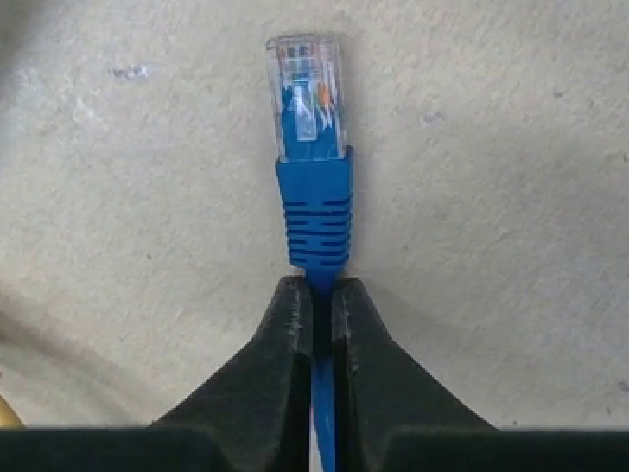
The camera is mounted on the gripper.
1. Of the two, pixel (66,201) and pixel (598,26), which one is farther back?
Pixel (66,201).
2. Taking 9 inches as the threshold, is pixel (253,11) beyond it from the camera?
No.
3. Pixel (486,135) is it farther from camera than pixel (458,374)?
No.
4. distance from camera to pixel (355,299)? A rough figure will do. Say it as you would aloud.
Five inches.
